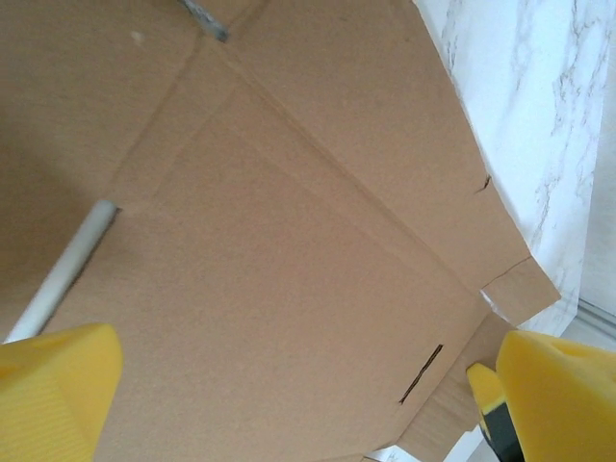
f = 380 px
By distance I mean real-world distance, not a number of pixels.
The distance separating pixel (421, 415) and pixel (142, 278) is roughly 32.9 cm.
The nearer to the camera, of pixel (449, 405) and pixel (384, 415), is pixel (384, 415).
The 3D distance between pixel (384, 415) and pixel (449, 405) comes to 9.6 cm.
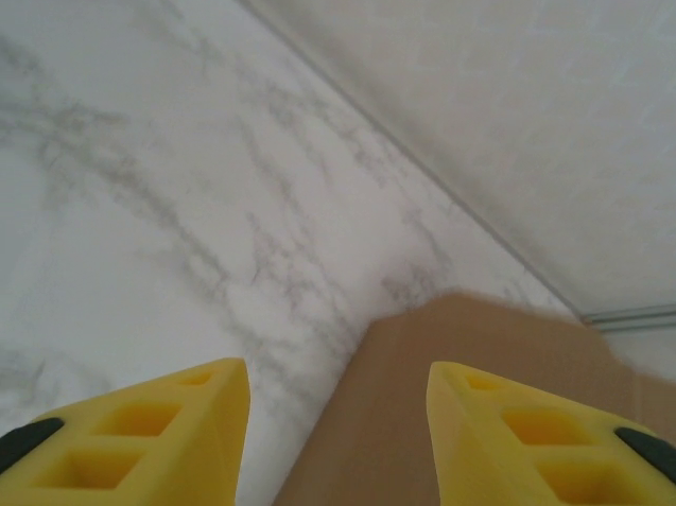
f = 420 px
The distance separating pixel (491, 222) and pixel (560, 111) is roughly 20.4 cm.
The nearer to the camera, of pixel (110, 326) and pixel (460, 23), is pixel (110, 326).
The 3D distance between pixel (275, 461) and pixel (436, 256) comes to 29.2 cm.
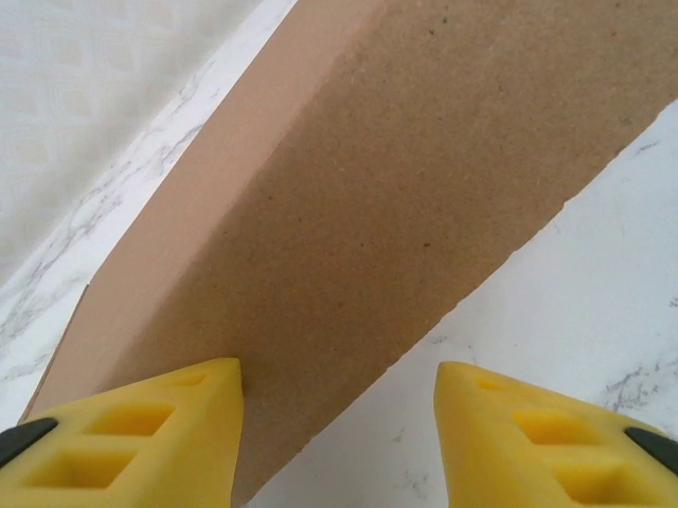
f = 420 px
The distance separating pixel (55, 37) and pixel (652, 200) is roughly 47.6 cm.
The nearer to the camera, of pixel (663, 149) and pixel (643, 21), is pixel (643, 21).
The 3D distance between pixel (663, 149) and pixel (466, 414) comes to 19.4 cm.
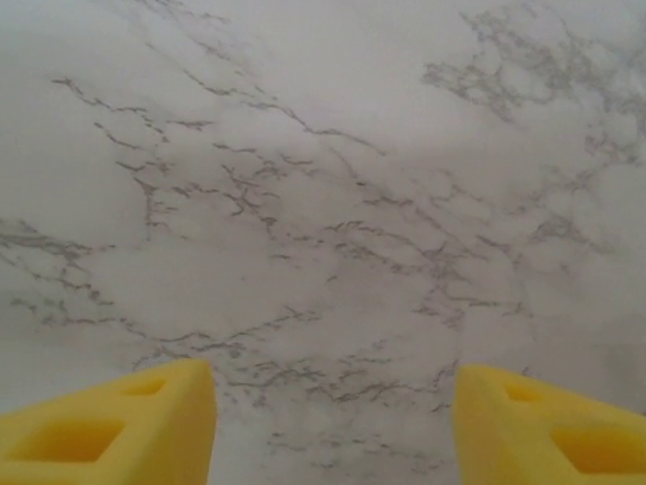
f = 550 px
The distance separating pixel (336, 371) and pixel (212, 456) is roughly 4.9 cm.
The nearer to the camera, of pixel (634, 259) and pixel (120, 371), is pixel (120, 371).
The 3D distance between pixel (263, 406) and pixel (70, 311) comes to 6.4 cm.
